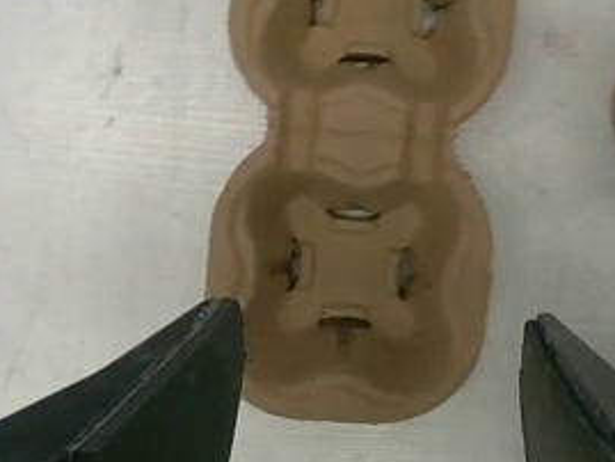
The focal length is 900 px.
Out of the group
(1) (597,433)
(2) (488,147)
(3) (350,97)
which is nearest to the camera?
(1) (597,433)

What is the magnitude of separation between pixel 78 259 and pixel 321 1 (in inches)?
6.08

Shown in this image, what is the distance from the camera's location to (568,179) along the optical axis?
39.6cm

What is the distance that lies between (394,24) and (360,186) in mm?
78

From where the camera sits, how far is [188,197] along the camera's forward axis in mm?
404

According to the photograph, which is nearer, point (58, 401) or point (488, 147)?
point (58, 401)

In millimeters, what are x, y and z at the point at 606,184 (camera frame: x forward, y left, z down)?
(395, -136, -21)

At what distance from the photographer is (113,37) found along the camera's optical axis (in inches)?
15.74

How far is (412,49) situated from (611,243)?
0.418 feet

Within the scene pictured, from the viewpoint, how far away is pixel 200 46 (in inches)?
15.69

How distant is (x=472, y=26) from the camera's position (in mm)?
332

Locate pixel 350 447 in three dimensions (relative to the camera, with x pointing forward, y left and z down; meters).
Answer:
(0.409, -0.020, 0.098)

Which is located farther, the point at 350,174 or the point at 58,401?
the point at 350,174

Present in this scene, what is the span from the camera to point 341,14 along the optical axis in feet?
1.216

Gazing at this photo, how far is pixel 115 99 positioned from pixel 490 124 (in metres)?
0.165

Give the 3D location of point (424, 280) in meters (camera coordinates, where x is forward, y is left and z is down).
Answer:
(0.359, -0.047, 0.020)

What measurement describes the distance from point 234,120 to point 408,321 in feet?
0.382

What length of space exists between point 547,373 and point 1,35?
0.343 metres

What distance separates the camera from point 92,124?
403mm

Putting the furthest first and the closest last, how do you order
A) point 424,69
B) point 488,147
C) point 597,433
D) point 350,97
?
point 488,147
point 424,69
point 350,97
point 597,433

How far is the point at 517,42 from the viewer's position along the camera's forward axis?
0.392 m

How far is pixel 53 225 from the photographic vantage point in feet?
1.336

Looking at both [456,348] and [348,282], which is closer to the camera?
[456,348]
